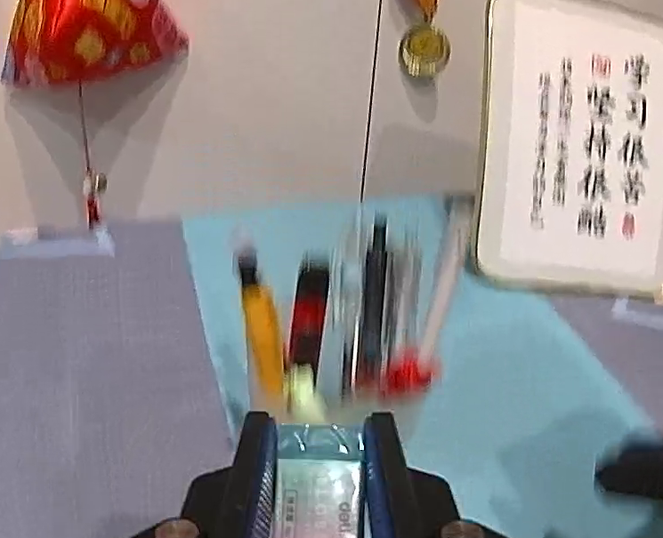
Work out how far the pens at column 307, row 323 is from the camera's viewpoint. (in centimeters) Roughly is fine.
23 cm
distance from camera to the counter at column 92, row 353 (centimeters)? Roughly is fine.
32 cm
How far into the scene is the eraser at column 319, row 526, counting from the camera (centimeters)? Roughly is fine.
10 cm
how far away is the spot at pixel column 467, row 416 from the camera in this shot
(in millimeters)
308 mm
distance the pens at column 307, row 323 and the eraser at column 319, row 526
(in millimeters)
131 mm
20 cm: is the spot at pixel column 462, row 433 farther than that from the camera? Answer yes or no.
yes
